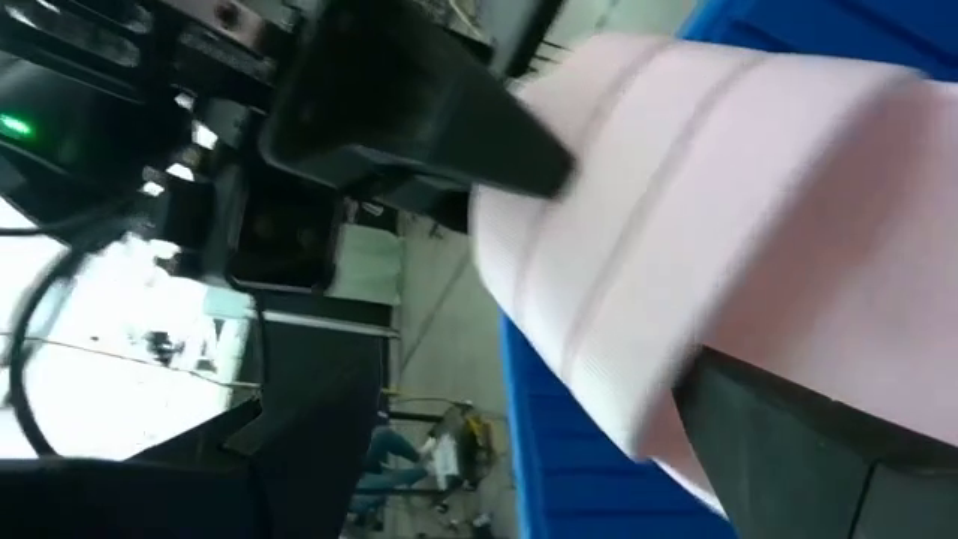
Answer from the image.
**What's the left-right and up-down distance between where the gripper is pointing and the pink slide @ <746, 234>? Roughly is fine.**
Right: 3 centimeters and up: 3 centimeters

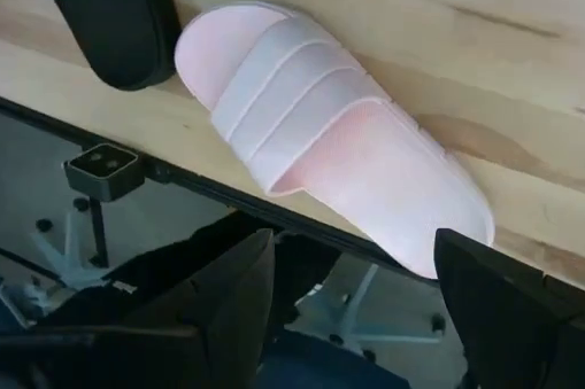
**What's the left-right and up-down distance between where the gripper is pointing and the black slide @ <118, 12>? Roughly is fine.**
Left: 16 centimeters and up: 7 centimeters

